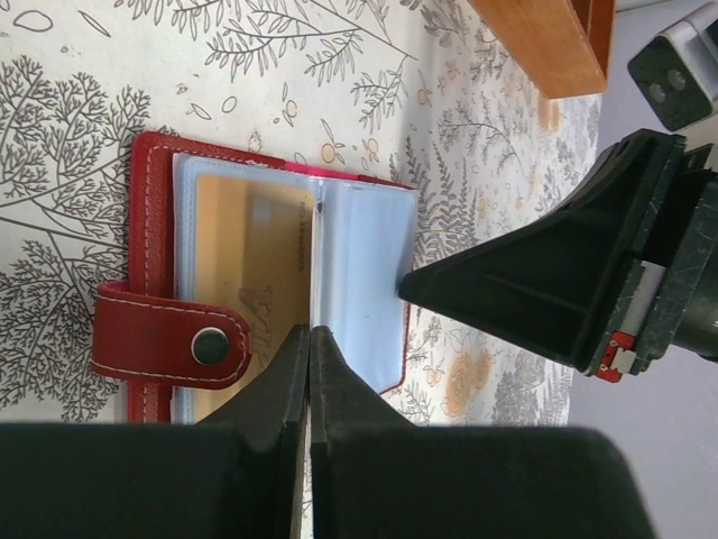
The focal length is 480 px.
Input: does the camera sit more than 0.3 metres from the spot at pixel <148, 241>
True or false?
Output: False
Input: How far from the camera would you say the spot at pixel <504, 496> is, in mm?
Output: 31 millimetres
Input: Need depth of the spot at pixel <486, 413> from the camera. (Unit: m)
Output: 0.383 metres
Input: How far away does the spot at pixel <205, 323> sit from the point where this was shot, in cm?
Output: 11.6 centimetres
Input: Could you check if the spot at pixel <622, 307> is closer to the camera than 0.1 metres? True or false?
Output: False
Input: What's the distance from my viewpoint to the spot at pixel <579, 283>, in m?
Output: 0.212 metres
